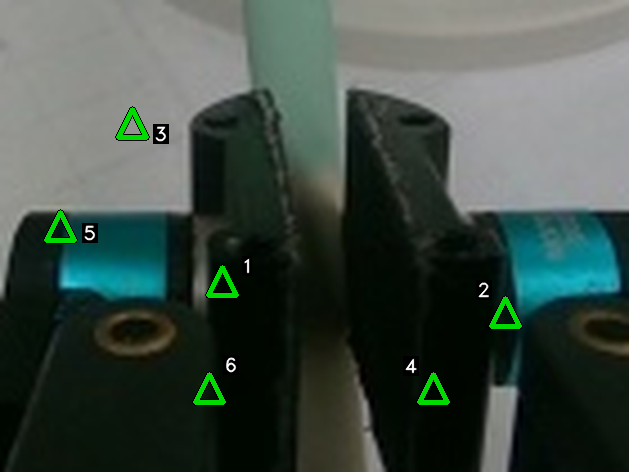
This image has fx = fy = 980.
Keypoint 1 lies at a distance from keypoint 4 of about 1.8 cm.
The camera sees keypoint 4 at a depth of 7.8 cm.
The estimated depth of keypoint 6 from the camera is 6.3 cm.
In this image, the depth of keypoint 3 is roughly 22.0 cm.
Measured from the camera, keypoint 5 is 8.4 cm away.
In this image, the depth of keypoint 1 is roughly 7.6 cm.
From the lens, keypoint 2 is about 8.1 cm away.
